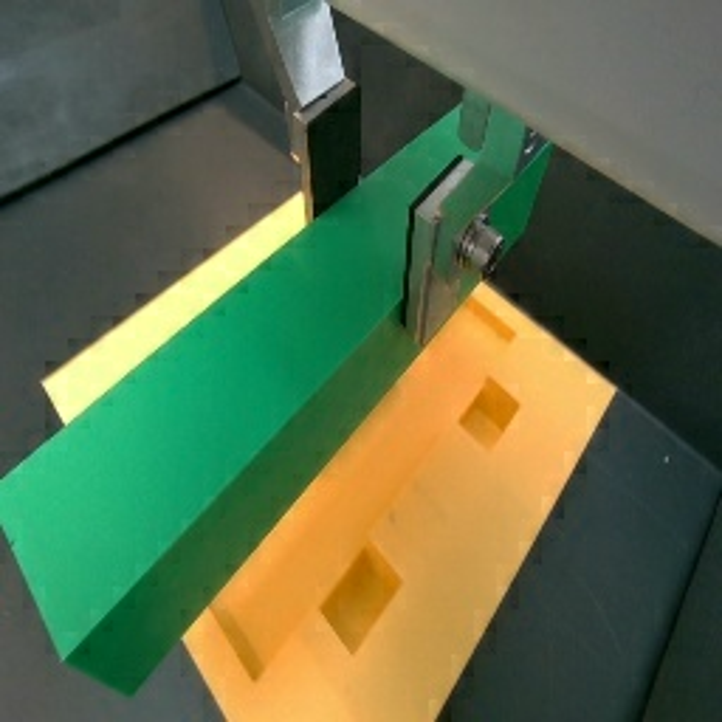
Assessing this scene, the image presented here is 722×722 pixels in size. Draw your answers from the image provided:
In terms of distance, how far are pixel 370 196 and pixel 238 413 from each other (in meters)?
0.08

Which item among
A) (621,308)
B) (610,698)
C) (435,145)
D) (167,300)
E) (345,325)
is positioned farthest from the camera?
(621,308)

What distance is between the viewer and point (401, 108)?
0.38 m

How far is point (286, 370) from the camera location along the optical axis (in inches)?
4.48

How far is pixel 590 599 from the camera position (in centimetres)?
24.8

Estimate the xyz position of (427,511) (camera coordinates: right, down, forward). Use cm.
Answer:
(3.6, 5.5, 21.3)

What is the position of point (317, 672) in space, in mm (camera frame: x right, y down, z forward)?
(-15, 96, 178)

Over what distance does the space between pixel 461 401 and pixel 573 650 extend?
11.6 centimetres

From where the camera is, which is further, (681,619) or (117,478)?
(681,619)

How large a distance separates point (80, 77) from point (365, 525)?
1.404 ft

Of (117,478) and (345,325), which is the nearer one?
(117,478)

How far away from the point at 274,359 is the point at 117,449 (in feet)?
0.13

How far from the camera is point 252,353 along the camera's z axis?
116 millimetres

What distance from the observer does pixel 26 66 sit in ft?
1.30

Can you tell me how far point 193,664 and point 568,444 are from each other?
21.4 centimetres

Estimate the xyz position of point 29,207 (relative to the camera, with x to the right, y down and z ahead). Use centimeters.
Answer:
(-29.0, -10.3, 39.0)

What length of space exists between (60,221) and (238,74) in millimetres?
231

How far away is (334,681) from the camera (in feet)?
0.58

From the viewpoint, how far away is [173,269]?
359mm

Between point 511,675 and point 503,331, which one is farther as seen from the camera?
point 503,331

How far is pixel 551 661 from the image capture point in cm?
23.2

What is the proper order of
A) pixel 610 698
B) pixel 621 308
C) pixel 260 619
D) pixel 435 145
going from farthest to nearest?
pixel 621 308, pixel 610 698, pixel 260 619, pixel 435 145

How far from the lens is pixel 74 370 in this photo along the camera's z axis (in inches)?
9.60
